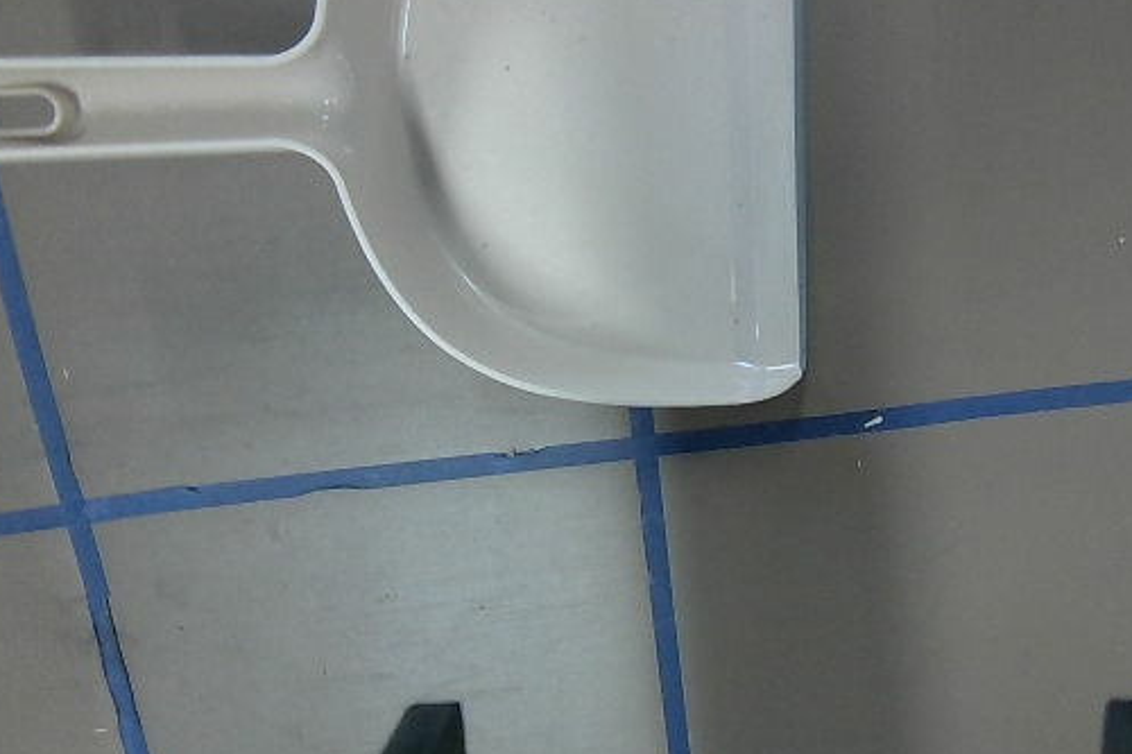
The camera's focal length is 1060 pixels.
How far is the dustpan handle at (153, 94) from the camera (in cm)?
33.5
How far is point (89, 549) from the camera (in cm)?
44.5
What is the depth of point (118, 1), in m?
0.39
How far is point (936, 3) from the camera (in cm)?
40.9
